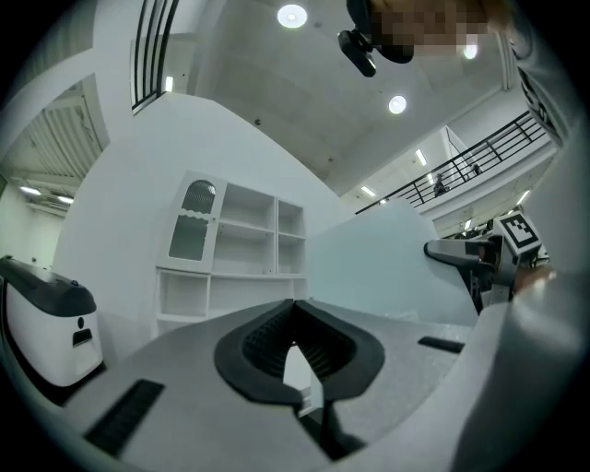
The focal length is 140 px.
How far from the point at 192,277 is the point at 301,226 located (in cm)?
93.8

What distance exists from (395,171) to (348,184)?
93.16 inches

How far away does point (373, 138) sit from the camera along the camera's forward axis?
4.152 m

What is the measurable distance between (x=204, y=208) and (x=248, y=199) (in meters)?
0.403

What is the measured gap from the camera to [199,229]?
2.315 feet

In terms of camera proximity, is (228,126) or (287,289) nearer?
(287,289)

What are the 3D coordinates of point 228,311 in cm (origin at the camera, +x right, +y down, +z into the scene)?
(-47.4, 54.0, 86.1)

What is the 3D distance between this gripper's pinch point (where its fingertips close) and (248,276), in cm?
76.7

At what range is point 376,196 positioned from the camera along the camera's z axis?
20.014ft

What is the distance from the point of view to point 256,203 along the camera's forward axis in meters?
1.150

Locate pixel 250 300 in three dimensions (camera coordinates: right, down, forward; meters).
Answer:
(-0.340, 0.495, 0.976)

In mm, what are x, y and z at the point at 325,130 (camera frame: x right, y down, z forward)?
(1040, -3547, 4005)

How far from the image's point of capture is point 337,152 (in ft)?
15.774

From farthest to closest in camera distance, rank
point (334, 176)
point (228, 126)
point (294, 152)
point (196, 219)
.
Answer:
point (334, 176), point (294, 152), point (228, 126), point (196, 219)

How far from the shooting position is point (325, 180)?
593.3 centimetres

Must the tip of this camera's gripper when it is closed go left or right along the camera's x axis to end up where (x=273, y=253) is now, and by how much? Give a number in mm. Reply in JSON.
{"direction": "left", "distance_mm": 158}

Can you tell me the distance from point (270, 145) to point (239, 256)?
1575mm

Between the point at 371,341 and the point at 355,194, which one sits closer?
the point at 371,341

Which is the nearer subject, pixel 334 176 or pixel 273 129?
pixel 273 129

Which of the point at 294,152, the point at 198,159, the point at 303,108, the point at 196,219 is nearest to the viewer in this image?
the point at 196,219

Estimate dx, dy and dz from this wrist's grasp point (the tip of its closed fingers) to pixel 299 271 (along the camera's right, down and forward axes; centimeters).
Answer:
(2.6, 25.4, 104.2)

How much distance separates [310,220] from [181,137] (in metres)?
1.687

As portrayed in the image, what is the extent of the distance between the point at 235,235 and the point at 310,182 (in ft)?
4.440

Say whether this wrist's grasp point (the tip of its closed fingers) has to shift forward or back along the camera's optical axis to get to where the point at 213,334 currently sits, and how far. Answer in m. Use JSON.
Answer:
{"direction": "back", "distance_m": 0.053}

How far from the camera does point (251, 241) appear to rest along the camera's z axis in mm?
1120

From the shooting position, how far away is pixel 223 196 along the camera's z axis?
84.4 centimetres

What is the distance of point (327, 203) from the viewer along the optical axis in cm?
196.2
